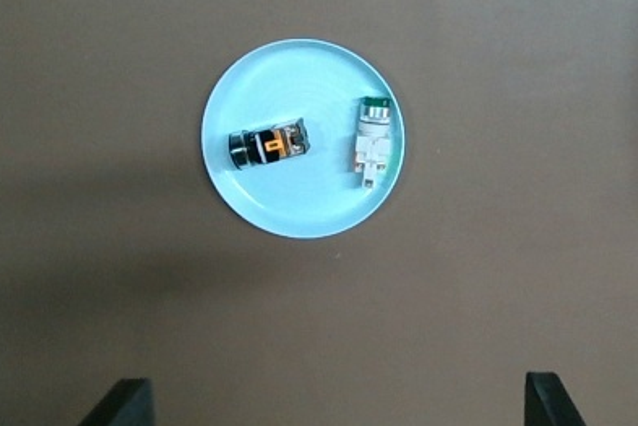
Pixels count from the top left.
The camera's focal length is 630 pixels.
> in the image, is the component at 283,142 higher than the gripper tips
yep
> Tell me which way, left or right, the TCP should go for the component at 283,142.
left
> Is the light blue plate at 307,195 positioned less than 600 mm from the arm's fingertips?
yep
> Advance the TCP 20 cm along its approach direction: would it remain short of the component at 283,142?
yep
